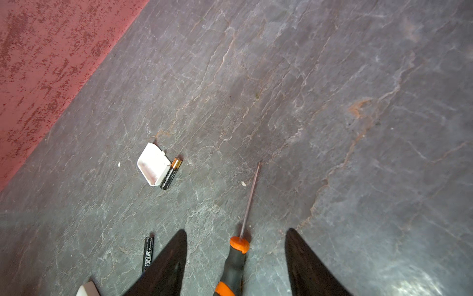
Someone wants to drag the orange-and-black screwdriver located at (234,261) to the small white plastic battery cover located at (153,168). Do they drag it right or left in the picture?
left

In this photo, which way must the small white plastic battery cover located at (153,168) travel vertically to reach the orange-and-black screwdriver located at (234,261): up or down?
down

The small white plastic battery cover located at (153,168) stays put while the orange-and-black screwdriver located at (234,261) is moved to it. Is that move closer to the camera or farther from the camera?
farther

